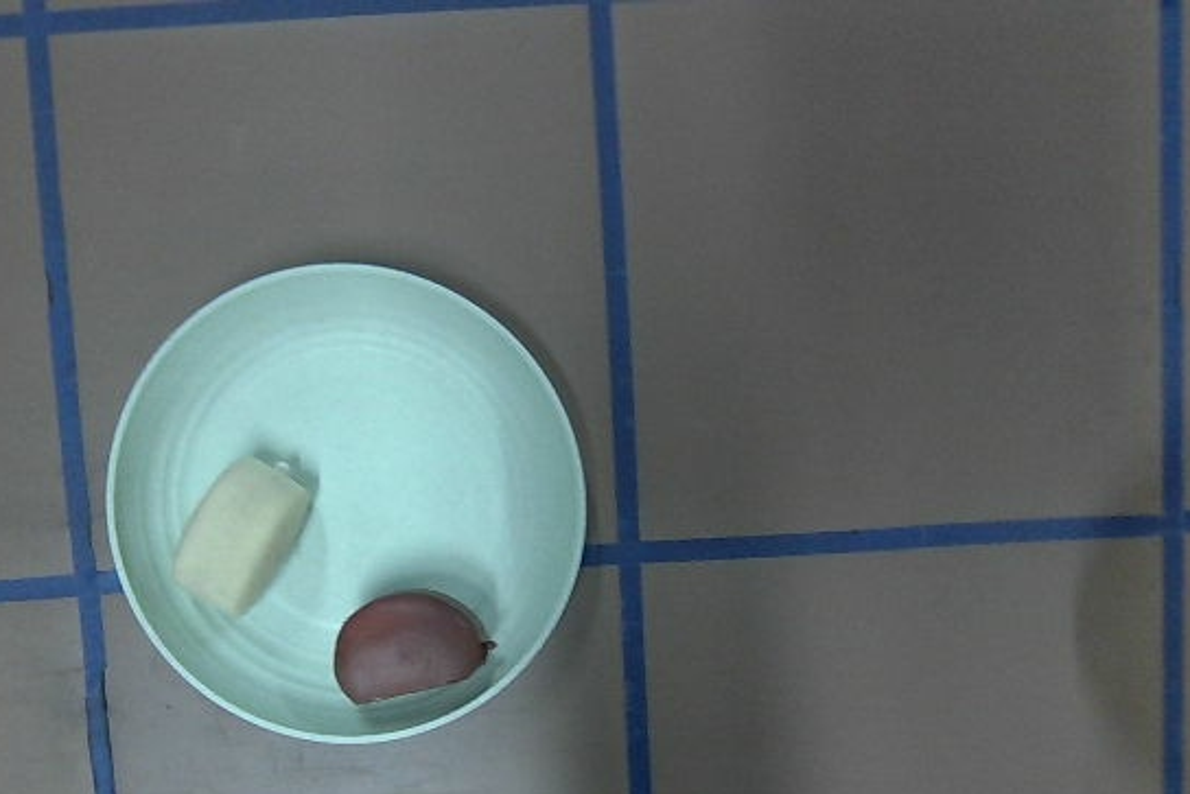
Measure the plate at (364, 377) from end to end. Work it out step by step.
Real size ≈ 20.2 cm
Opposite edges: (346, 265), (346, 742)
Size in the image = 742 - 265 = 477 px
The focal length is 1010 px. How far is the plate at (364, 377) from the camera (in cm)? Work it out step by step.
Distance from the camera = focal length · real size / size in the image = 1010 · 20.2 / 477 = 42.8 cm
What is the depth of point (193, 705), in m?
0.46
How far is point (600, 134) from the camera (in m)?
0.44
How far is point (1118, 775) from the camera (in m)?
0.46
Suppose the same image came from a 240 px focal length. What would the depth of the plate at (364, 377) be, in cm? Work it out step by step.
Distance from the camera = focal length · real size / size in the image = 240 · 20.2 / 477 = 10.2 cm
